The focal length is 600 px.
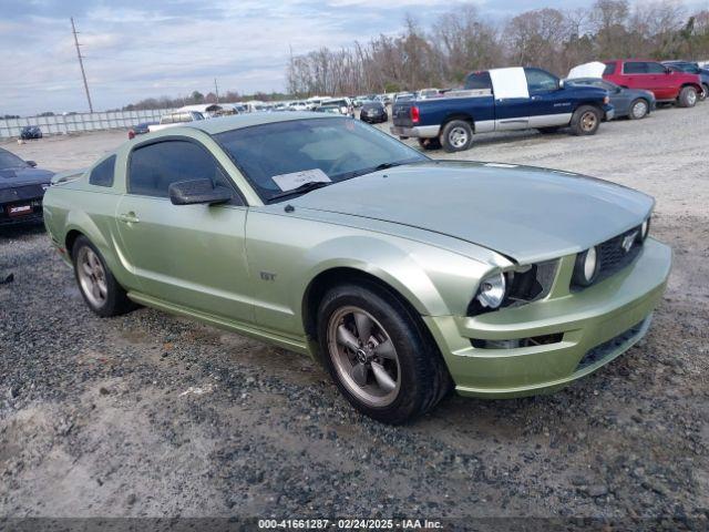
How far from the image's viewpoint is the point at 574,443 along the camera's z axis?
2.79 meters

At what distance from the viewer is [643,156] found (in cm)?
1152

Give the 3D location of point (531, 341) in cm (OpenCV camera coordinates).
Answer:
(76, 33, 259)

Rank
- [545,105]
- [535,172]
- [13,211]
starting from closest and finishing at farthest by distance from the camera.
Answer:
[535,172] < [13,211] < [545,105]

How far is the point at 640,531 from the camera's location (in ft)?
7.34

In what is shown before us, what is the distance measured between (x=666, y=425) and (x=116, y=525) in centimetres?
253

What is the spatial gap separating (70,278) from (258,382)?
394 centimetres

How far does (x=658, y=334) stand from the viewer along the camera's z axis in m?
3.81

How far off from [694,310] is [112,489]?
150 inches

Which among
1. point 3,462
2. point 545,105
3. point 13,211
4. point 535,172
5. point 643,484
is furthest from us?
point 545,105

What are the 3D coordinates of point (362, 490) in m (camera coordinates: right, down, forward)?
(0.04, 0.98, 2.62)

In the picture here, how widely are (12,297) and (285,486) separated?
4562 millimetres

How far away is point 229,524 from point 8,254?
7046mm

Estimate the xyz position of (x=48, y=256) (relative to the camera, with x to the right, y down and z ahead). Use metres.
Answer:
(-3.97, -0.12, 7.76)

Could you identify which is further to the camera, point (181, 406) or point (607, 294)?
point (181, 406)

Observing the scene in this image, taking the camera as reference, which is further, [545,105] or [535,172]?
[545,105]

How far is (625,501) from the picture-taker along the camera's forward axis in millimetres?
2396

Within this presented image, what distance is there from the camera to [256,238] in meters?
3.31

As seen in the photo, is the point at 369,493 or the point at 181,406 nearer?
the point at 369,493

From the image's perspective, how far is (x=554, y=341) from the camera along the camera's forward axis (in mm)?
2582

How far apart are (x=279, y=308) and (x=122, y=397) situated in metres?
1.20

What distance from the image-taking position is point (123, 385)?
3.82 m

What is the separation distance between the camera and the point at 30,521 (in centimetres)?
264
